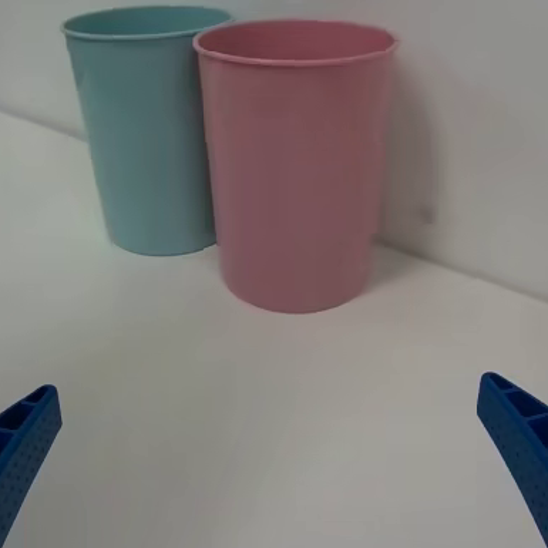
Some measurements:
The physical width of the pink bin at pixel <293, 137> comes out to 14.4 centimeters.
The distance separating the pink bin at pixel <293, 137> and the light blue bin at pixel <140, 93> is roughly 16.0 centimeters.
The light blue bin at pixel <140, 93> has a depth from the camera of 48.5 centimeters.
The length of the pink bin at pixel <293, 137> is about 26.5 centimeters.
